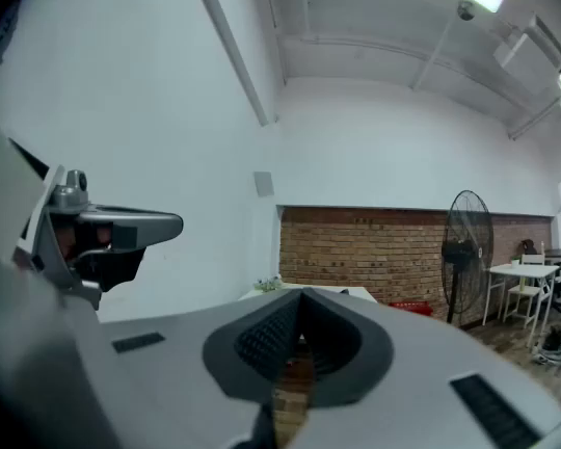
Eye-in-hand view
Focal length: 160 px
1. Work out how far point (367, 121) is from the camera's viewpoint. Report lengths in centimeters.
Roughly 128.0 centimeters
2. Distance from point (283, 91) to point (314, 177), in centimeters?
Roughly 121.6 centimeters
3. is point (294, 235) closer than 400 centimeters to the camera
Yes
